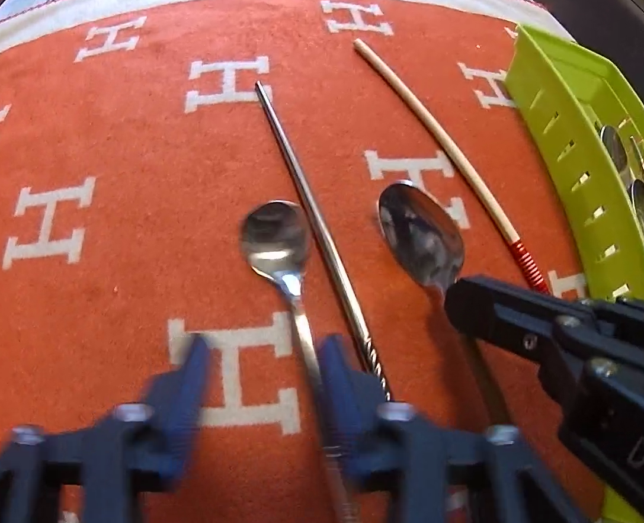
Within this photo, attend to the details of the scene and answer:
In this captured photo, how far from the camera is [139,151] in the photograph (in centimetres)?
15.2

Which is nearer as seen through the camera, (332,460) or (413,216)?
(332,460)

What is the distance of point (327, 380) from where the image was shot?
0.328 ft

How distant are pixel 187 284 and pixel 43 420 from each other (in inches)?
3.30

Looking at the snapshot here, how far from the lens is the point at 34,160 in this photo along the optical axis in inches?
5.63

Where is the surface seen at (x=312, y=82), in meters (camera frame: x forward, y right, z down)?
(0.183, -0.003, -0.098)

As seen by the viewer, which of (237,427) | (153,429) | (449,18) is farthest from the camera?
(449,18)

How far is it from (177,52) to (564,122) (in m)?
0.231

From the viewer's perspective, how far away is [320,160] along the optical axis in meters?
0.162

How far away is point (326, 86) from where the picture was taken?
0.183 m

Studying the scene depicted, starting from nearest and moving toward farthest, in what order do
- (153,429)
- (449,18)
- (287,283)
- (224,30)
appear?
(153,429) < (287,283) < (224,30) < (449,18)

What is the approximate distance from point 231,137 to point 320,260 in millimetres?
74

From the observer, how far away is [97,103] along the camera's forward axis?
0.161 meters

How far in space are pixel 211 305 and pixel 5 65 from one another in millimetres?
263

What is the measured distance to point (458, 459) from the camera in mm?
70

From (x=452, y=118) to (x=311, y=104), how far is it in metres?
0.080

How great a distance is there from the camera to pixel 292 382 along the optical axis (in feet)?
0.409

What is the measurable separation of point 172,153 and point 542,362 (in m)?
0.167

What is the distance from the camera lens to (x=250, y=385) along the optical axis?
0.122 meters

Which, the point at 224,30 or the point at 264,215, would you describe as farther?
the point at 224,30

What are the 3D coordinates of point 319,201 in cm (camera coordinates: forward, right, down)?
(15.3, -0.1, -2.5)

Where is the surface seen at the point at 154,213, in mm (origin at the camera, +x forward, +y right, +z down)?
(142, -70, -20)

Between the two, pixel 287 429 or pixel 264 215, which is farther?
pixel 264 215
